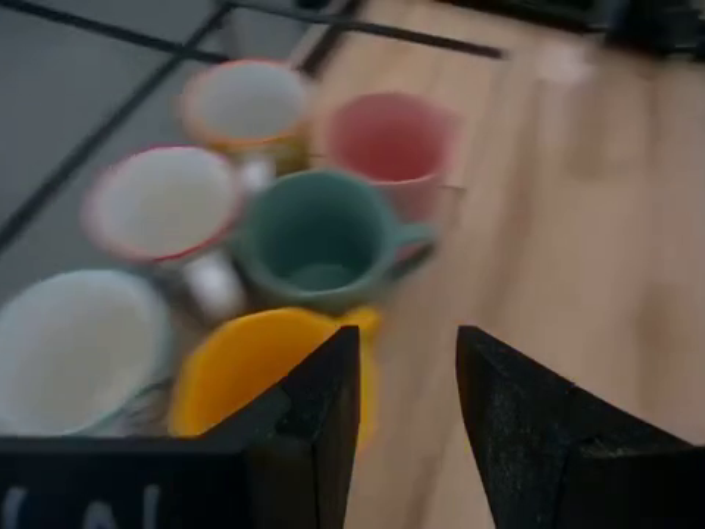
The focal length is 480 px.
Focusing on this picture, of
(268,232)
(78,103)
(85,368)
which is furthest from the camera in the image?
(78,103)

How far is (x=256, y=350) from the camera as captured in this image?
0.25 m

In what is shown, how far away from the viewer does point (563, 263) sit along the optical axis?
1.402 ft

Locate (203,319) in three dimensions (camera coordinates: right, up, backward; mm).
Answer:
(-84, -31, -272)

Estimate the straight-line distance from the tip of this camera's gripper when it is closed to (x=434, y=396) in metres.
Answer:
0.27

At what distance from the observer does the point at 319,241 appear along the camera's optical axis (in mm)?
327

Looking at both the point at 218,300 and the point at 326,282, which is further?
the point at 326,282

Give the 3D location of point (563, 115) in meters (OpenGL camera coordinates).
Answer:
(0.244, 0.172, -0.539)

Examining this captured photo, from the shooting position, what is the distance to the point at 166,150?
28.9 cm

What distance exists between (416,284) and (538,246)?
15.1 cm

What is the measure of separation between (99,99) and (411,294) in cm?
195.3

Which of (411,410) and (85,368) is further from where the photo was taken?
(411,410)

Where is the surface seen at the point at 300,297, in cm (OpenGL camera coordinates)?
(-2.6, -1.7, -24.6)

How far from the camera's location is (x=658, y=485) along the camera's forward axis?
0.04 m

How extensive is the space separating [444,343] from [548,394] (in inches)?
12.57

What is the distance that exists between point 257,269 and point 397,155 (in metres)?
0.15

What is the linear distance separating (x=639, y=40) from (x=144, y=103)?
70.46 inches

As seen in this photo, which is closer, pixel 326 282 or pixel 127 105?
pixel 326 282

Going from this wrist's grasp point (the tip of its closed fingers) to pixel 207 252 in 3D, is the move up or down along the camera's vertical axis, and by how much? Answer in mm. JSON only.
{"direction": "up", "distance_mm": 27}

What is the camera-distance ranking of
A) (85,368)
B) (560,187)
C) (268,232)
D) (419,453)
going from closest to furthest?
(85,368), (268,232), (419,453), (560,187)

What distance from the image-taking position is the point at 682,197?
47.3cm

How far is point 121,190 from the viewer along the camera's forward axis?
0.28 m

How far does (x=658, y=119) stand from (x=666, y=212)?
14.6cm

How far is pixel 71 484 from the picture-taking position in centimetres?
3.6

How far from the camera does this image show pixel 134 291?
9.27 inches

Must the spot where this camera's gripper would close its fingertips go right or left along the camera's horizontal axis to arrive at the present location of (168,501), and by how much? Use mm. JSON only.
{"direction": "left", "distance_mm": 29}

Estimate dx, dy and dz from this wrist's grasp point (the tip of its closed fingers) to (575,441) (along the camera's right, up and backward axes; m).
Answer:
(0.013, -0.002, 0.051)
